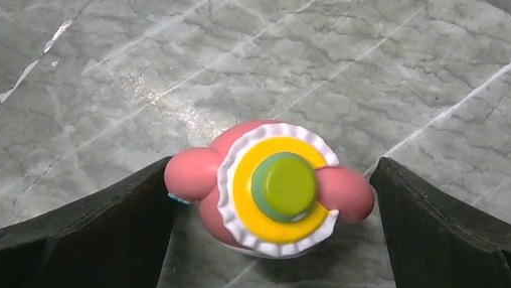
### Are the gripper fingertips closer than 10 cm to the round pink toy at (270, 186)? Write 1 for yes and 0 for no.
1

